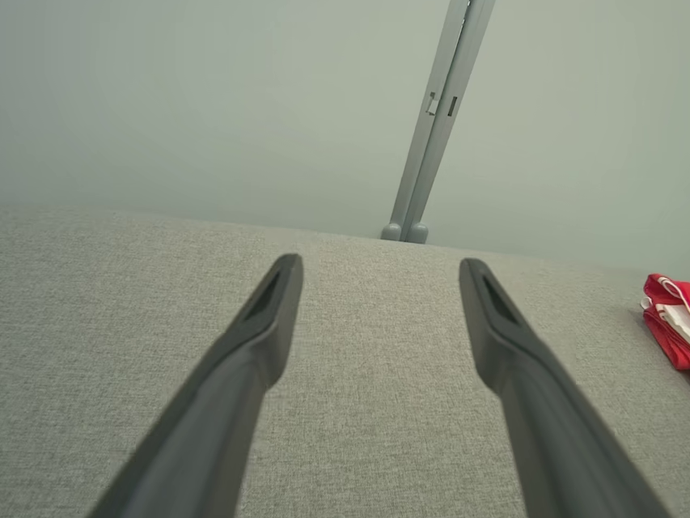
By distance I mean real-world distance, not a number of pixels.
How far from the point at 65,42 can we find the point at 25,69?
2.41 inches

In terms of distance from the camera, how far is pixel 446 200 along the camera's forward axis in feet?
2.462

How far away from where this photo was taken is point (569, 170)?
28.96 inches

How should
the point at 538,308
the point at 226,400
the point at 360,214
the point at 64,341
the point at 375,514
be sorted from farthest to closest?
the point at 360,214 > the point at 538,308 > the point at 64,341 > the point at 375,514 > the point at 226,400

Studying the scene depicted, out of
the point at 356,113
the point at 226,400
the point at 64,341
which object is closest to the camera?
the point at 226,400

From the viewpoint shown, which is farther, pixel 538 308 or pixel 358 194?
pixel 358 194

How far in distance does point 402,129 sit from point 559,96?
0.288 m

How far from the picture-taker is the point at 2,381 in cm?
22.1

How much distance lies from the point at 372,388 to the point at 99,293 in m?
0.204

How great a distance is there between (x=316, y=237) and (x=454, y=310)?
0.157 m

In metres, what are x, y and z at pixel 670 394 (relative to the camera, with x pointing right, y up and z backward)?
(0.273, -0.115, -0.311)

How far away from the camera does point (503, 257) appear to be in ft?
1.515

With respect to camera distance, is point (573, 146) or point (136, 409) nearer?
point (136, 409)

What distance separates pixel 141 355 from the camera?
9.92 inches

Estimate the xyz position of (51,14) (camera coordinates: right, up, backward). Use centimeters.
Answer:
(-33.5, 27.9, -44.2)

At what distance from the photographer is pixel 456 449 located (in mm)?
237

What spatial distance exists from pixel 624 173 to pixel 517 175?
23.6 cm

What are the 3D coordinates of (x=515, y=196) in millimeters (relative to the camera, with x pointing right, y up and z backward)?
(337, 124, -757)

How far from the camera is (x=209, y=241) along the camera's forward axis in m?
0.365

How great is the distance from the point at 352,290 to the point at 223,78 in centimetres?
37.6

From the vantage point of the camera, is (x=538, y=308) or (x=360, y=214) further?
(x=360, y=214)

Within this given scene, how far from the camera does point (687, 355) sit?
333mm

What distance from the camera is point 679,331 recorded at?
0.343m
